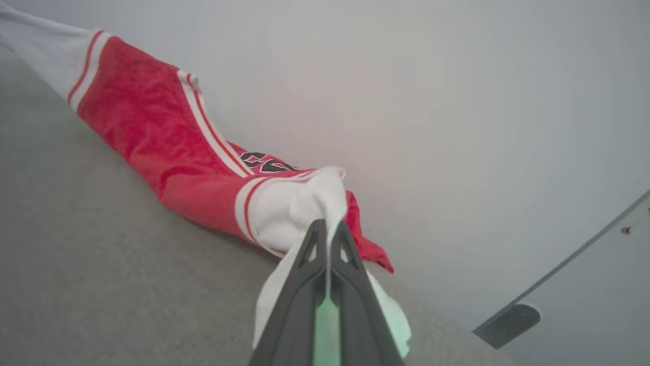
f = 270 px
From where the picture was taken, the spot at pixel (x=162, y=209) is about 240 mm away.
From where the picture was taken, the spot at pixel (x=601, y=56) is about 227 mm away.
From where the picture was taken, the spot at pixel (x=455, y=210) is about 352 mm away.
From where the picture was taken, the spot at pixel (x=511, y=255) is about 337 mm away.
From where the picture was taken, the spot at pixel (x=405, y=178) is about 371 mm away.
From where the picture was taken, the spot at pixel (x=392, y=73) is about 325 mm away.
